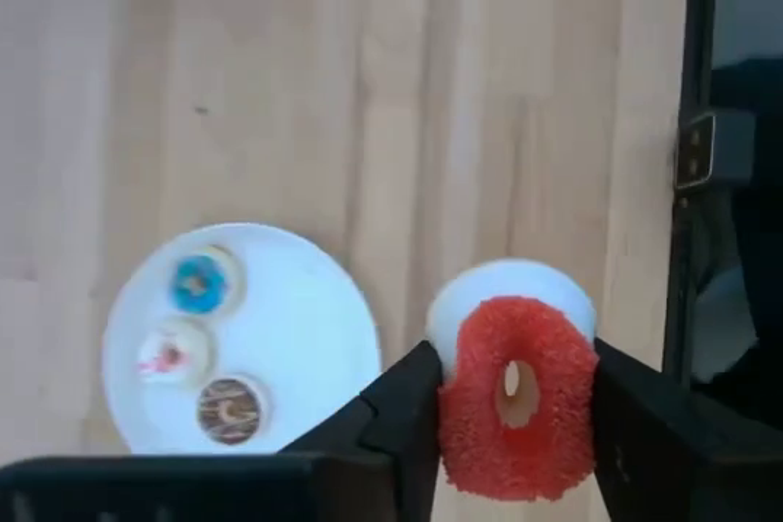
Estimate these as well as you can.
Prompt: how far away is the blue donut located at (201, 284) from the camera in this shot
[cm] Digits only.
Response: 33.6

Prompt: Find the whitish-pink donut. Give the pixel, then the depth in cm.
Response: (173, 352), 33.6cm

Prompt: Give a pixel on a brown donut, and its distance along the optical axis in cm.
Response: (230, 410), 33.5cm

